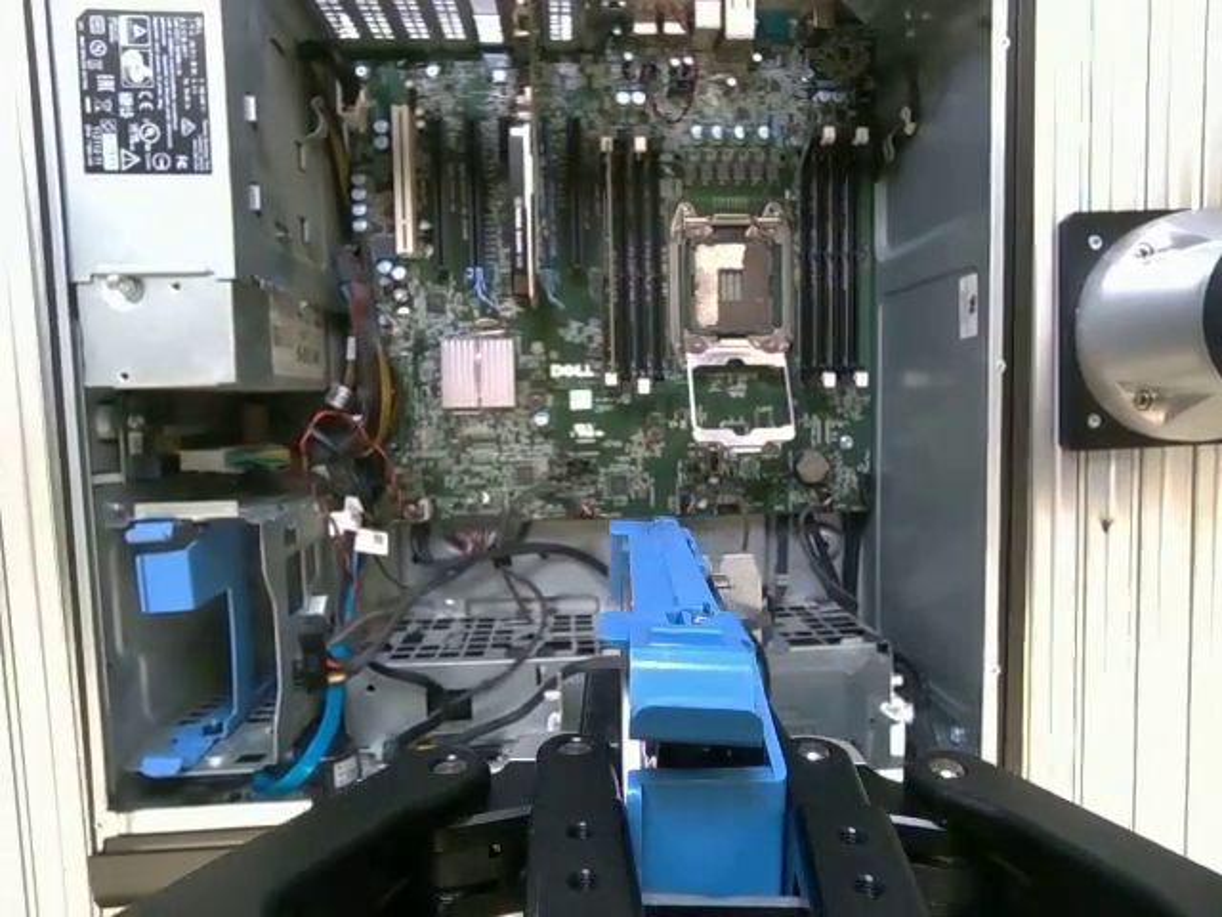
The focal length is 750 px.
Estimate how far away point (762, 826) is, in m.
0.095
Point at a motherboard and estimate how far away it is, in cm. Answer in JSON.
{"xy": [617, 234], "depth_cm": 45.6}
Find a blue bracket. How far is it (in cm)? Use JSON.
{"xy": [707, 826], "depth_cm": 9.5}
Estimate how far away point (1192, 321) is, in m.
0.424
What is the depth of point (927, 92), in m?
0.398
